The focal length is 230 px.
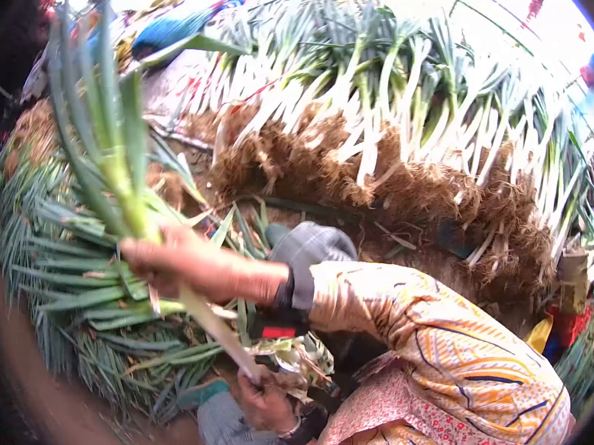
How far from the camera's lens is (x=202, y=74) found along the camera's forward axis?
0.893 meters

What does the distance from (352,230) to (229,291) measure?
2.036ft

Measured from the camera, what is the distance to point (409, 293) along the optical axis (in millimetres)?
226

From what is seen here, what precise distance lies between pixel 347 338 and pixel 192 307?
230mm

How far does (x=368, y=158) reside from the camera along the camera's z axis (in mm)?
597

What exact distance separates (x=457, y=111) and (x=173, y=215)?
1001 mm

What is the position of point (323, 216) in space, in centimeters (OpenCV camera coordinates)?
(9.2, -2.2, 77.7)

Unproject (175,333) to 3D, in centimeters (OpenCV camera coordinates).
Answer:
(-42.6, 39.6, 65.5)

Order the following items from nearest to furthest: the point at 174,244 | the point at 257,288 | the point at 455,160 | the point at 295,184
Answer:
1. the point at 174,244
2. the point at 257,288
3. the point at 455,160
4. the point at 295,184

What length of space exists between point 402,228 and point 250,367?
64.4cm

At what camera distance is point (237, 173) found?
76.8 centimetres

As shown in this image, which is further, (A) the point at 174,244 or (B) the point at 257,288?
(B) the point at 257,288

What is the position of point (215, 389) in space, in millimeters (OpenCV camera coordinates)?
(-280, 579, 598)

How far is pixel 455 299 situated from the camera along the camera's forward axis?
0.203m

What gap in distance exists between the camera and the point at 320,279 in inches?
8.95

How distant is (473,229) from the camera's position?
0.683m

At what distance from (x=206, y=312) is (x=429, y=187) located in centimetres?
64.4

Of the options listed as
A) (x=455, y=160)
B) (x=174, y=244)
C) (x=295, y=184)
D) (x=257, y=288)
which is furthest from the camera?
(x=295, y=184)

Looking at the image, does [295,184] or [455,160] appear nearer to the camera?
[455,160]

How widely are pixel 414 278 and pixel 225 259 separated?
212mm

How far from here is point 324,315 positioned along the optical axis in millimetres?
230

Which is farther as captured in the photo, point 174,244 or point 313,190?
point 313,190

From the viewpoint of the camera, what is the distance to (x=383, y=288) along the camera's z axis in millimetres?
236
